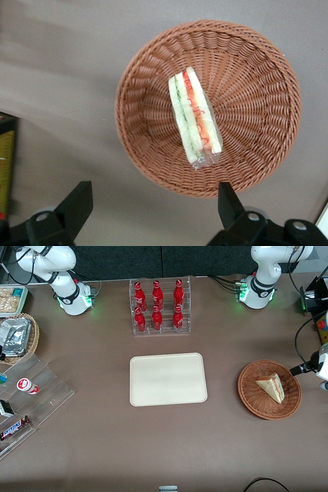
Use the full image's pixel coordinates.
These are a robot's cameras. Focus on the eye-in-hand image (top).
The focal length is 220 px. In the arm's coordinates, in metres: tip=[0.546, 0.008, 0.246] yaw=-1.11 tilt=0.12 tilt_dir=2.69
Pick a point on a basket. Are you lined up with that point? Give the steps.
Basket: pixel (246, 105)
Spot straight below the gripper: (177, 113)
Offset right in the image ≈ 0.119 m
Offset up in the image ≈ 0.020 m
Image right, in the arm's axes = (cos(yaw), sin(yaw)) = (cos(-1.11), sin(-1.11)) = (0.445, -0.896)
Image up, in the arm's axes = (-sin(yaw), cos(yaw)) = (0.896, 0.445)
Move = offset right × image right + offset up × image up = 0.119 × (0.445, -0.896) + 0.020 × (0.896, 0.445) = (0.071, -0.098) m
Target = tip + move = (0.546, 0.008) + (0.071, -0.098) = (0.617, -0.090) m
Distance to move = √(0.071² + (-0.098)²) = 0.121 m
Lined up (within 0.02 m)? 0.121 ≥ 0.02, so no
